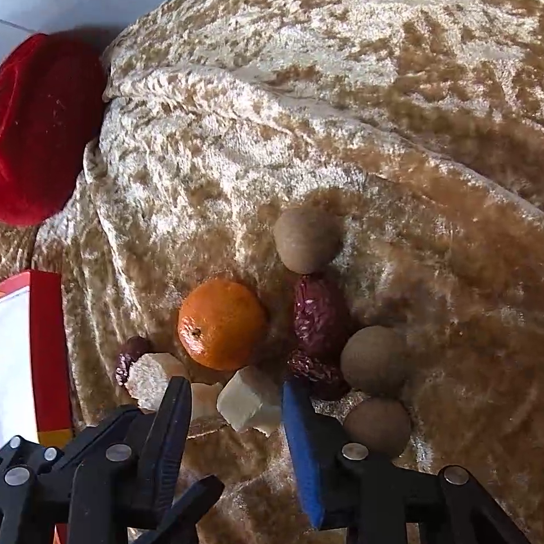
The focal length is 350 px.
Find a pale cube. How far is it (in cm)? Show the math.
Location: (250, 406)
Opposite edges: (234, 428), (273, 379)
Span in pixels = sqrt((273 - 234)^2 + (428 - 379)^2) = 63 px
Actual span ≈ 2.3 cm
Depth = focal length * actual span / span in pixels = 350 * 2.3 / 63 = 12.8 cm
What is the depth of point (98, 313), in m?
0.198
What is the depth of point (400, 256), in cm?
9.9
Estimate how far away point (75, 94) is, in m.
0.199
